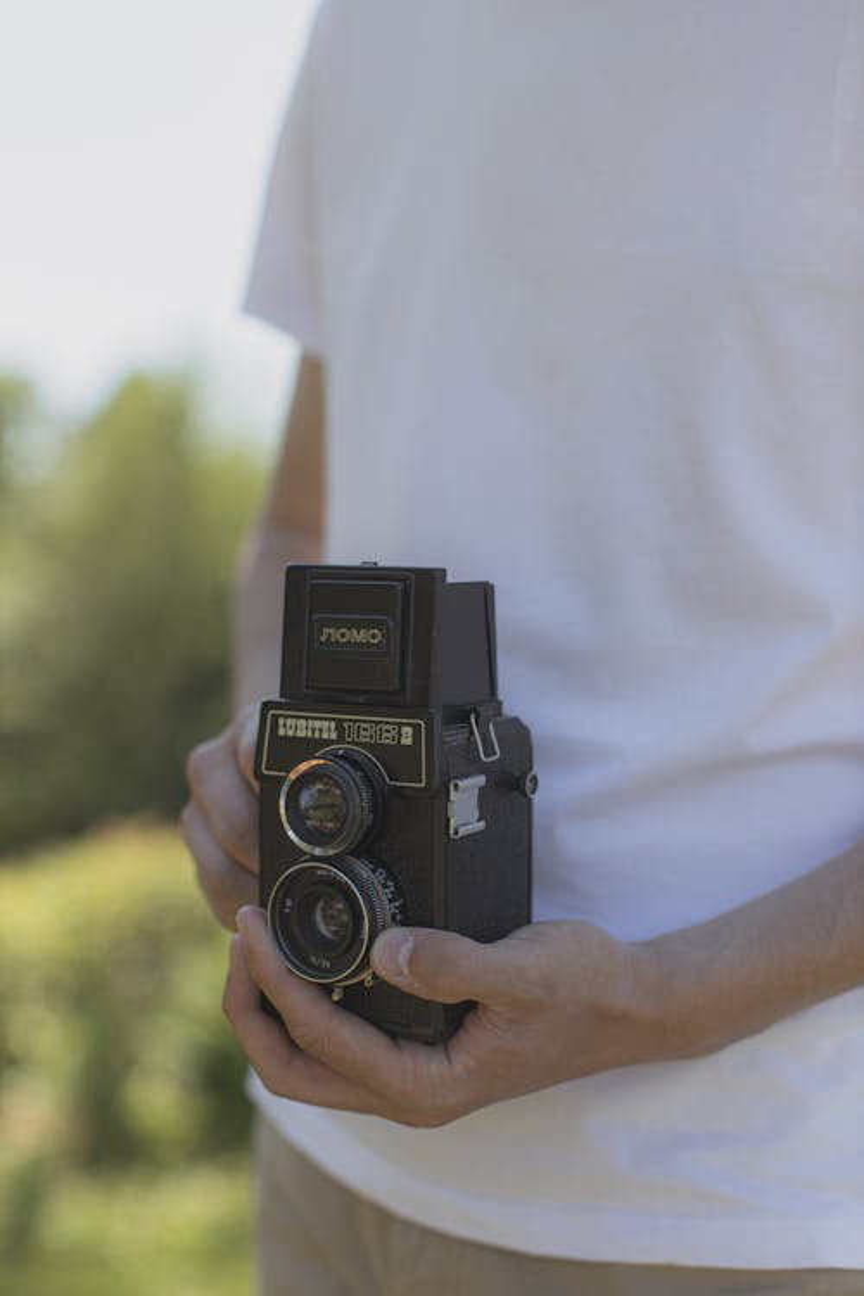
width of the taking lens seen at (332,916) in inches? 1.7
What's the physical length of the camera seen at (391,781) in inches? 6.3
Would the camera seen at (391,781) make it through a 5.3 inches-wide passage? yes
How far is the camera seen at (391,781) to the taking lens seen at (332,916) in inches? 2.0
